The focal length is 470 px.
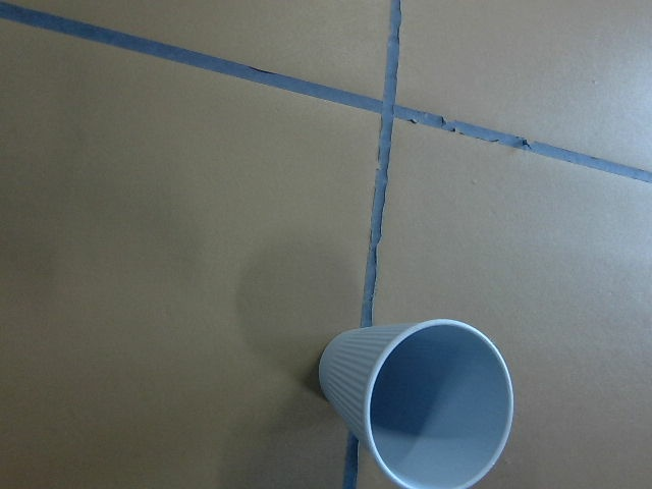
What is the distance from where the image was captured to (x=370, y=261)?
34.0cm

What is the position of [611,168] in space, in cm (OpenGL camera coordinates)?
(25.6, 7.1, -42.5)

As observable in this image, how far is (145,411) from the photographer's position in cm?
28.3

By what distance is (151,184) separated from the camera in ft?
0.966

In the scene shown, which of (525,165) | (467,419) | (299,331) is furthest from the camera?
(525,165)

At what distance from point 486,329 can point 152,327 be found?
0.244 m

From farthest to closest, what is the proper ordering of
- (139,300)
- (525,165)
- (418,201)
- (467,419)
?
(525,165), (418,201), (139,300), (467,419)

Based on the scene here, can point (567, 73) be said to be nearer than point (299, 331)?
No

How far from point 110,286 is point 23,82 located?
5.10 inches

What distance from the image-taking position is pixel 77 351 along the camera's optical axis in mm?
274

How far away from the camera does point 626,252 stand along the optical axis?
423 mm

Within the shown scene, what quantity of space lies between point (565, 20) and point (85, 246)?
0.432m

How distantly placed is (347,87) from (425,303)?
0.552 feet

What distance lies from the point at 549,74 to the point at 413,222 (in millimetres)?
192

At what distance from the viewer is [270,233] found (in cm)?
31.7

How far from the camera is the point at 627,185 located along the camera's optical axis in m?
0.430

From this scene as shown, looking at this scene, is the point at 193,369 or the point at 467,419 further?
the point at 193,369

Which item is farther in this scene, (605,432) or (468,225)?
(605,432)

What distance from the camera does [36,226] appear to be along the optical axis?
0.892 feet

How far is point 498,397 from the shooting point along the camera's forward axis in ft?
0.820

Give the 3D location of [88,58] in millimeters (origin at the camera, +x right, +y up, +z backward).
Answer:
(-145, 115, -288)

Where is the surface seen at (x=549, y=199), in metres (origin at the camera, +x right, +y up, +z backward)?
(0.187, 0.040, -0.398)

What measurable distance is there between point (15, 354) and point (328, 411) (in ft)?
0.626
